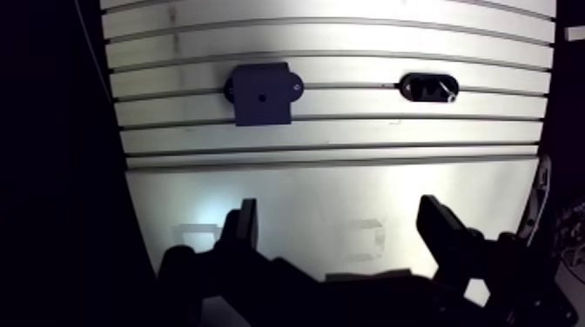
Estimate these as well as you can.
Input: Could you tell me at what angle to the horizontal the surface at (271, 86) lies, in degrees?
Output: 2
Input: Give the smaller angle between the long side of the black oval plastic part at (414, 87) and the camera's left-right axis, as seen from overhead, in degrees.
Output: 4
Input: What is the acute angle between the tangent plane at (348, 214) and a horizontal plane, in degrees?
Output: 0
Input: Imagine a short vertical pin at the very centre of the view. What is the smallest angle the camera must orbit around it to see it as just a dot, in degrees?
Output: 22
